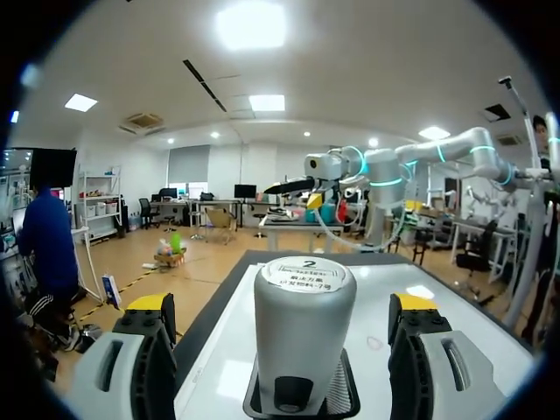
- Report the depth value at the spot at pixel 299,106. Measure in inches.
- 116.7 in
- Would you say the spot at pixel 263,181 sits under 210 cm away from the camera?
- No
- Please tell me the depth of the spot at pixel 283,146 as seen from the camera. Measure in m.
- 5.045 m
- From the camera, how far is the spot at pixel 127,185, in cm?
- 347.9 cm
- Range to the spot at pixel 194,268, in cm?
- 222.3 cm
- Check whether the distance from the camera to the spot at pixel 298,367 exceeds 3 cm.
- Yes
